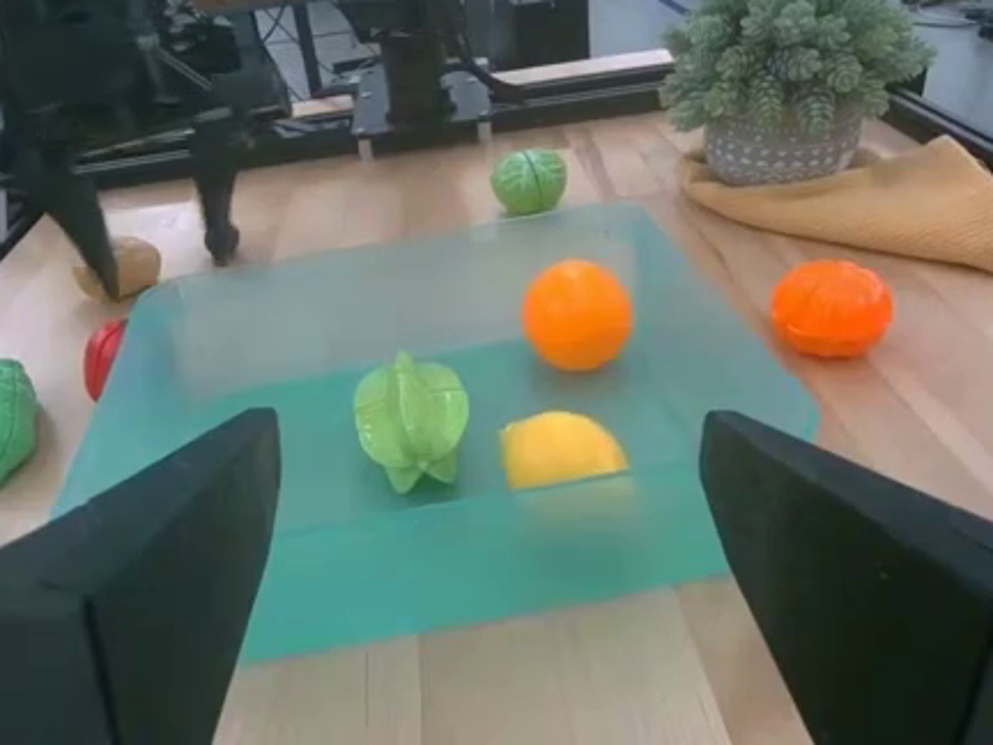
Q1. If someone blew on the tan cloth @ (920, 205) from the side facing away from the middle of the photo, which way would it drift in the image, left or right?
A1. Left.

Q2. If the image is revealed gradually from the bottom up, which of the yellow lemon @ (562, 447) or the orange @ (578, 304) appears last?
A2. The orange.

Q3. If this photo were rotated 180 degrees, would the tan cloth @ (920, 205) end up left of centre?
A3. Yes.

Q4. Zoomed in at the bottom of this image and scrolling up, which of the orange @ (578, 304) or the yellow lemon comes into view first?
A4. The yellow lemon.

